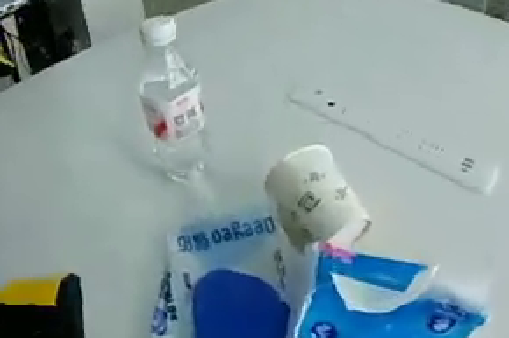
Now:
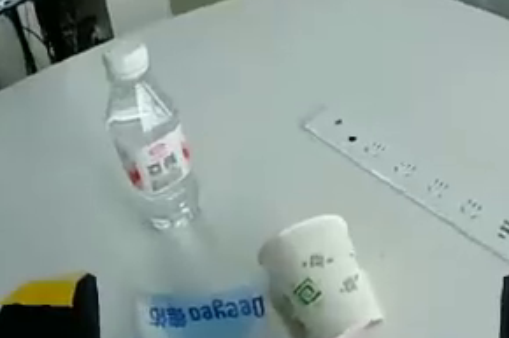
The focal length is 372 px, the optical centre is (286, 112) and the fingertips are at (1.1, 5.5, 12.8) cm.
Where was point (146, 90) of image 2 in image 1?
[173, 54]
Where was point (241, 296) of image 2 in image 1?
[254, 217]
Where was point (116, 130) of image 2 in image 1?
[147, 89]
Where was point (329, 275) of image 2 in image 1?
[324, 187]
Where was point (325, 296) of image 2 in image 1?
[324, 202]
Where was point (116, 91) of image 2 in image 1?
[148, 57]
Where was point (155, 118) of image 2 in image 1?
[179, 77]
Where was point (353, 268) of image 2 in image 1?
[343, 182]
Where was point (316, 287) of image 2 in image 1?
[316, 196]
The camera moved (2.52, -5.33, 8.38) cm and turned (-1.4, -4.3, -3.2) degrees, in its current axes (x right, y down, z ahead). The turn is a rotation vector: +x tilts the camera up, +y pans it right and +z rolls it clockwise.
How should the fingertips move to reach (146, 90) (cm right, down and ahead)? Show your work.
In image 1: (173, 54)
Lens distortion: small
With the camera's turn undone = (173, 54) rotated by (1.4, 4.3, 3.2) degrees = (206, 41)
Disparity in x = 206 - 146 = 60 px
Pixels from centre = 206 - 286 = -80 px
Depth = (focal length * move right - pixels from centre * move ahead) / disparity = (372 * 2.52 - (-80) * 8.38) / 60 = (937.44 - (-670.4)) / 60 = 1607.84 / 60 = 26.8 cm
Right of the camera ≈ -10.6 cm
Down from the camera ≈ -1.7 cm
Offset = (right, down, depth) - fingertips = (-10.6, -1.7, 26.8) - (1.1, 5.5, 12.8) = (-11.7, -7.2, 14.0) cm
Between the fingers? no
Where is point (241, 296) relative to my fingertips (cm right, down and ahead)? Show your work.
In image 1: (254, 217)
Lens distortion: too large to triangulate
Estimated depth ≈ 26.7 cm
Right of the camera ≈ -3.6 cm
Down from the camera ≈ 14.6 cm
Offset = (right, down, depth) - fingertips = (-3.6, 14.6, 26.7) - (1.1, 5.5, 12.8) = (-4.7, 9.1, 13.9) cm
Between the fingers? no
